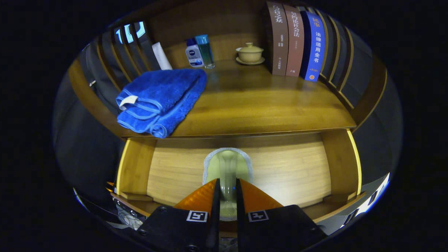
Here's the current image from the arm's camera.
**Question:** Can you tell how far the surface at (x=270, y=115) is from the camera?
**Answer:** The depth is 19.2 centimetres.

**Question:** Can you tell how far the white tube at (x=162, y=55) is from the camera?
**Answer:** The depth is 28.7 centimetres.

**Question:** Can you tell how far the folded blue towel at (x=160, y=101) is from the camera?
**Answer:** The depth is 17.7 centimetres.

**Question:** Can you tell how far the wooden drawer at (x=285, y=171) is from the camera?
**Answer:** The depth is 23.3 centimetres.

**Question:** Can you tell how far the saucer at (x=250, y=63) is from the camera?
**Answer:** The depth is 30.5 centimetres.

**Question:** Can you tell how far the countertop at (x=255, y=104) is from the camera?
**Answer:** The depth is 21.3 centimetres.

